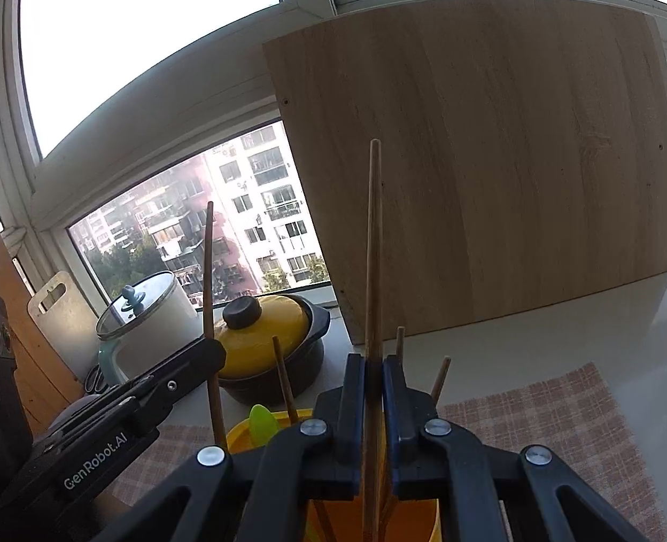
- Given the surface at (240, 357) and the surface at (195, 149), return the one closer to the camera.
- the surface at (240, 357)
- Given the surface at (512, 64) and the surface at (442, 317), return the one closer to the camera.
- the surface at (512, 64)
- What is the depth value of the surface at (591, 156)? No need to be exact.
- around 293mm
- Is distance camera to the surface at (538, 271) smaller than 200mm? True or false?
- false
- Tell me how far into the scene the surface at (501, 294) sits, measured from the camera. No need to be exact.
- around 387mm
